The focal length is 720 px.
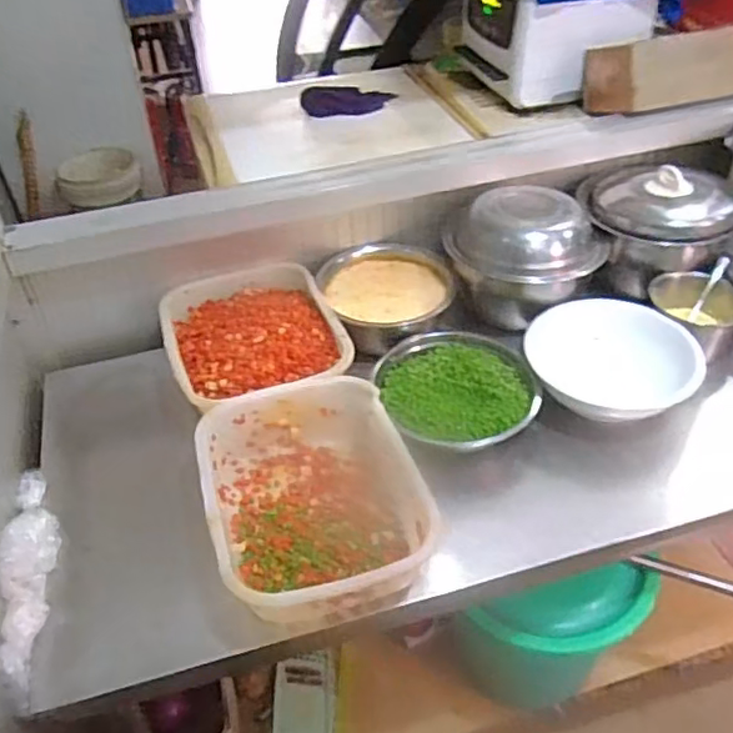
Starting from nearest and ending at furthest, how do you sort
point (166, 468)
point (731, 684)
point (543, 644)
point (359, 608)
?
point (359, 608) → point (166, 468) → point (543, 644) → point (731, 684)

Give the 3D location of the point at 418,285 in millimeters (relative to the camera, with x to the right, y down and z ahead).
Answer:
(90, -139, 1237)

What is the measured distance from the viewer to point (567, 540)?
93.8cm

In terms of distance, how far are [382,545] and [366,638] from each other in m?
0.540

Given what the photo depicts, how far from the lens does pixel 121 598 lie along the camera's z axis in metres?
0.928

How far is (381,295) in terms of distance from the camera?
1231 millimetres

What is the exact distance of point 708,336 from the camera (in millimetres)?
1144

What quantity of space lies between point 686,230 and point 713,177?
14.9 centimetres

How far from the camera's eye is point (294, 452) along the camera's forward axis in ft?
3.456

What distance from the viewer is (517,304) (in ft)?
3.969

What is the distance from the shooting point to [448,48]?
5.753 feet

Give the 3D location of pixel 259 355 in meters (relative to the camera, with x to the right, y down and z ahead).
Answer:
(-0.162, -0.017, 1.082)

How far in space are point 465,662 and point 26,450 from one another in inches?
35.33

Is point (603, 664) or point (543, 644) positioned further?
point (603, 664)

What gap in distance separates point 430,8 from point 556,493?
129.1 cm

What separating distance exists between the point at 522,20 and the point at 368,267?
1.747 feet

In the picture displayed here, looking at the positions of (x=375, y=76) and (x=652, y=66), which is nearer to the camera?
(x=652, y=66)

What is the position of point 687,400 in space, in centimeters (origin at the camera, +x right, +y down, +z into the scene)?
(48.0, 5.1, 108.8)

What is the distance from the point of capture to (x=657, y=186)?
1207mm

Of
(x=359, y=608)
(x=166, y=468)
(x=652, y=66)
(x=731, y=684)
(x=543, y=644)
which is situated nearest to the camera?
(x=359, y=608)

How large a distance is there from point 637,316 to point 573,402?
16.1 cm

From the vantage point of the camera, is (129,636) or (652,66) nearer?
(129,636)

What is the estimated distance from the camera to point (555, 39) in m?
1.353
